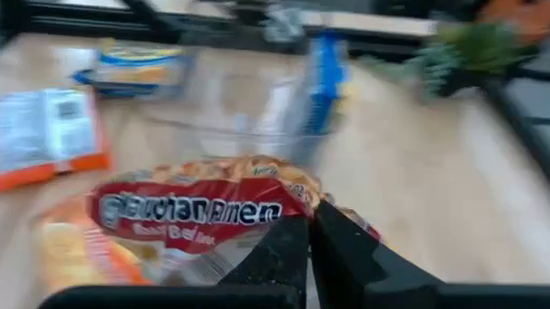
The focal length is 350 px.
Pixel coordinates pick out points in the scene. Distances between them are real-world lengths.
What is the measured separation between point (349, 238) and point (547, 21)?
9.905 ft

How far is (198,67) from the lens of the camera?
1.639ft

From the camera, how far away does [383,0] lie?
2673 mm

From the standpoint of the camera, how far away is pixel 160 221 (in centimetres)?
12.4

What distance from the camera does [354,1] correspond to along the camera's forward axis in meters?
2.98

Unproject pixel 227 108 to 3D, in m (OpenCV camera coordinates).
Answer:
(-0.060, -0.058, 0.437)

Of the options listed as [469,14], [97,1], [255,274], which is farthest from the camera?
[469,14]

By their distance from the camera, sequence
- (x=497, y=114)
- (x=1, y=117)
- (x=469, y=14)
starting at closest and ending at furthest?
(x=1, y=117) < (x=497, y=114) < (x=469, y=14)

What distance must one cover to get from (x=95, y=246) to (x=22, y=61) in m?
0.38

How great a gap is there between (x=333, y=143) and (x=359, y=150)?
0.03 meters

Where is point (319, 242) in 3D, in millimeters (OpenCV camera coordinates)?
(11, 22, 85)

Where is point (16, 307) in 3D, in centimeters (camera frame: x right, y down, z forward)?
(-19.1, 11.3, 24.9)

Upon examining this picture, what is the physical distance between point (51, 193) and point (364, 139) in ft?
1.11

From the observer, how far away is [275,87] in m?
0.48

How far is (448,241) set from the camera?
32.2 centimetres

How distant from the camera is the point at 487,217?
1.135 feet

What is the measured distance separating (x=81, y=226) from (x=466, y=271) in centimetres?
32.4

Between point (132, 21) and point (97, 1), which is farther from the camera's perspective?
point (97, 1)

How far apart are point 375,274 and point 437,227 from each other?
0.31 m

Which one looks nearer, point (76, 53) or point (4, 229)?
point (4, 229)

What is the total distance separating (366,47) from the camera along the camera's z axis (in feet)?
1.80

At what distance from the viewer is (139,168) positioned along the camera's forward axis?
0.35 meters
